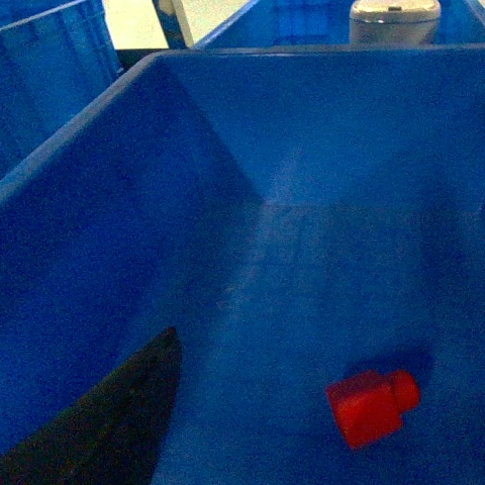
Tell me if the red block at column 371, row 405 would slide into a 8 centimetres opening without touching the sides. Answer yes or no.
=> yes
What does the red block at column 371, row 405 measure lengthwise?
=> Approximately 6.1 centimetres.
